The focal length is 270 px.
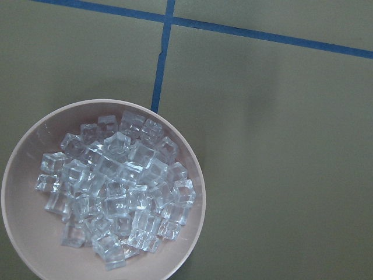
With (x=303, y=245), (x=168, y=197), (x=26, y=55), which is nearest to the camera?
(x=168, y=197)

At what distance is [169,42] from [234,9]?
3.83 inches

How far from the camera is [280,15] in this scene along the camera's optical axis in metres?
0.36

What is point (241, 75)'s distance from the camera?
36.6cm

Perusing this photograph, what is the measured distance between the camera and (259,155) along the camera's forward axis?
37.1 centimetres

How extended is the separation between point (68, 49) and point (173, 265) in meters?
0.30

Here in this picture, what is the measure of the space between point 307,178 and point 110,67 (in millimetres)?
310

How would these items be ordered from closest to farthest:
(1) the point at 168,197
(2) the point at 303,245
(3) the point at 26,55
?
(1) the point at 168,197 < (3) the point at 26,55 < (2) the point at 303,245

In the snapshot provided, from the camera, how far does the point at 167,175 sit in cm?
31.4

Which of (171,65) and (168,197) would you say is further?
(171,65)

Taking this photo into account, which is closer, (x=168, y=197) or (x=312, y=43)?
(x=168, y=197)

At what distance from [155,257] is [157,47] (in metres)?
0.27

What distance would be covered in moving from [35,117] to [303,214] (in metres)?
0.39

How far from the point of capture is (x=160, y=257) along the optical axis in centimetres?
31.4

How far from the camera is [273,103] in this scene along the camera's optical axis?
369 mm

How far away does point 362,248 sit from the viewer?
0.38 meters

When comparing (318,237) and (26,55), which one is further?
(318,237)

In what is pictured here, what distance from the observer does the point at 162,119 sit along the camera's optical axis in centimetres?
26.8

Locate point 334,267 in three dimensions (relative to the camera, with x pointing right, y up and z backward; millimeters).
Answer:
(209, -182, -381)

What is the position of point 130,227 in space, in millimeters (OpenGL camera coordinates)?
(-67, -103, -316)

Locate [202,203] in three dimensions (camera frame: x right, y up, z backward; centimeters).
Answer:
(1.6, -6.6, -27.9)

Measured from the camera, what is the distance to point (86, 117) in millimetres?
303

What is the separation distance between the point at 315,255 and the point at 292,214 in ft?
0.22
